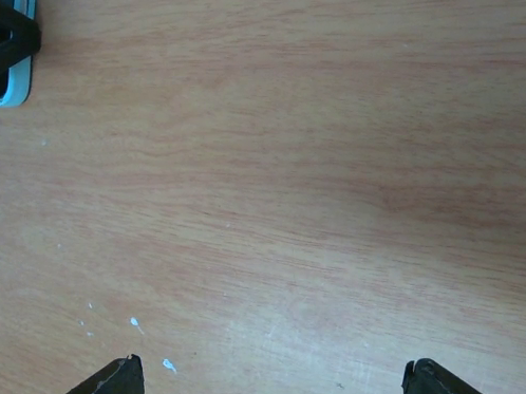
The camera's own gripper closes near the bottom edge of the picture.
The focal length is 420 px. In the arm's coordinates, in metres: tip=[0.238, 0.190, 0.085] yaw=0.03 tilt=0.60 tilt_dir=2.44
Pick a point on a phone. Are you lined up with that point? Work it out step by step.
Phone: at (10, 89)
Where the gripper would land, going straight down: (362, 309)
Error right in the image ≈ -0.202 m
Error up in the image ≈ 0.107 m
Image right, in the arm's axes = (cos(yaw), sin(yaw)) = (cos(0.03), sin(0.03)) = (1.000, 0.030)
Image up, in the arm's axes = (-sin(yaw), cos(yaw)) = (-0.030, 1.000)
Move = error right × image right + error up × image up = -0.202 × (1.000, 0.030) + 0.107 × (-0.030, 1.000) = (-0.205, 0.101) m
Goal = tip + move = (0.238, 0.190) + (-0.205, 0.101) = (0.033, 0.291) m
Length of the move = √((-0.205)² + 0.101²) = 0.229 m
Lined up (within 0.02 m)? 0.229 ≥ 0.02, so no
